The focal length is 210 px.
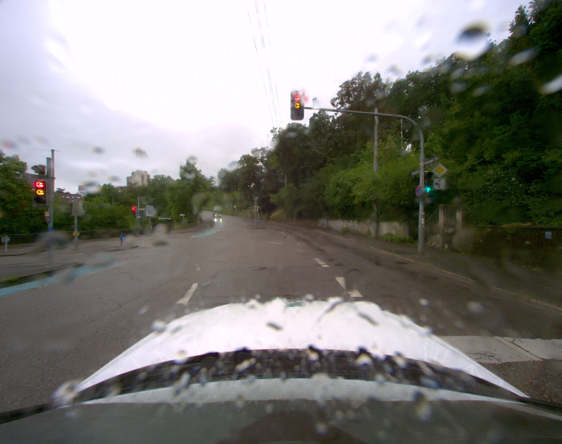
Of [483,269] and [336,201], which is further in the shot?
[336,201]

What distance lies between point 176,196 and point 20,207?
15.8 meters

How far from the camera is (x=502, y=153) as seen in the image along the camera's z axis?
7179 millimetres

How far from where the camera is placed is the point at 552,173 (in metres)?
5.96

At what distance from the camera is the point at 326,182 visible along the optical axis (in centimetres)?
2410

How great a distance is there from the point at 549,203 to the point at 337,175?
14.4 meters

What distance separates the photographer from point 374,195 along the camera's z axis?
1462 centimetres

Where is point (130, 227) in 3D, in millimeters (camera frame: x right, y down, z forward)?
(-19159, 848, 26056)

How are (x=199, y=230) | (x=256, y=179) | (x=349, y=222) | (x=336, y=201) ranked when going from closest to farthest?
(x=336, y=201), (x=349, y=222), (x=199, y=230), (x=256, y=179)

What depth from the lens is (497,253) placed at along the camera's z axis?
23.1ft

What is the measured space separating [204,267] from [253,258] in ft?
6.72

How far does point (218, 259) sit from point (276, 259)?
7.78ft

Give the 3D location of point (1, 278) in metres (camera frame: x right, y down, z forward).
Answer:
(-7.96, 1.60, 5.91)

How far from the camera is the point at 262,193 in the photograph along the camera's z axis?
5157 cm

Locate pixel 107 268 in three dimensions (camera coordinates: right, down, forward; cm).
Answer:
(-634, 170, 752)

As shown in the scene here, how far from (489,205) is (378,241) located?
6.03 meters

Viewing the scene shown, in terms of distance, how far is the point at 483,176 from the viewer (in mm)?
7470

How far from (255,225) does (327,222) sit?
39.3 feet

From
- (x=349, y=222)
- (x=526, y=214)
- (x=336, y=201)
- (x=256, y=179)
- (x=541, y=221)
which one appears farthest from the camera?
(x=256, y=179)

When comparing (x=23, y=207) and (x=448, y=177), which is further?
(x=23, y=207)

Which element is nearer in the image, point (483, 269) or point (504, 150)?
point (483, 269)

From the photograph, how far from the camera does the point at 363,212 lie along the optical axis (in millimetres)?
17275

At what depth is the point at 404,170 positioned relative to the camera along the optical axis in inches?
432
